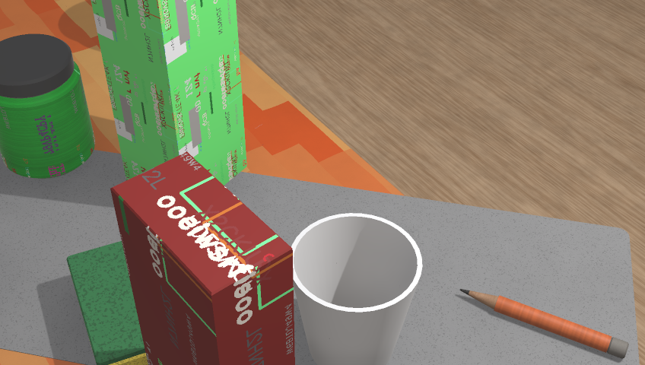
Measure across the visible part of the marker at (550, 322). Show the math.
Physical size ≈ 11.5 cm
Edge pixels: (460, 289), (626, 351)
Size in pixels = √((626 − 460)² + (351 − 289)²) = 177 px
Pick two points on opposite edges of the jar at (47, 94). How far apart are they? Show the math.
Physical size ≈ 11.2 cm
Edge pixels: (47, 35), (47, 178)
Size in pixels = 178 − 35 = 143 px
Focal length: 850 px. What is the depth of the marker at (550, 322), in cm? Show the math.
Depth = focal length × physical size / size in pixels = 850 × 11.5 / 177 = 55.2 cm
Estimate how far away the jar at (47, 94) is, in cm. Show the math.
Depth = focal length × physical size / size in pixels = 850 × 11.2 / 143 = 66.6 cm
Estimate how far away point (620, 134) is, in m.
1.94
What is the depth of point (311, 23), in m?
2.28
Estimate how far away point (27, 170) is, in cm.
67.4
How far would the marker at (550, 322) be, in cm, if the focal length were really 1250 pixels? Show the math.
Depth = focal length × physical size / size in pixels = 1250 × 11.5 / 177 = 81.2 cm
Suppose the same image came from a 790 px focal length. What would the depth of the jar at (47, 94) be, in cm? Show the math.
Depth = focal length × physical size / size in pixels = 790 × 11.2 / 143 = 61.9 cm
